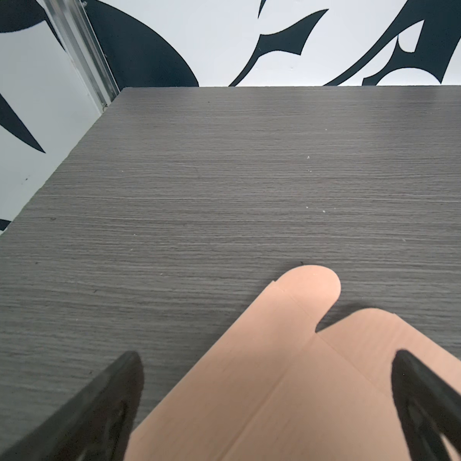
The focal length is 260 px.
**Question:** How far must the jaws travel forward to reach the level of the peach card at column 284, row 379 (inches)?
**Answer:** ~1.4 inches

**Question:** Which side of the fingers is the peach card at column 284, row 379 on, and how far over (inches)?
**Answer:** right: 0.5 inches

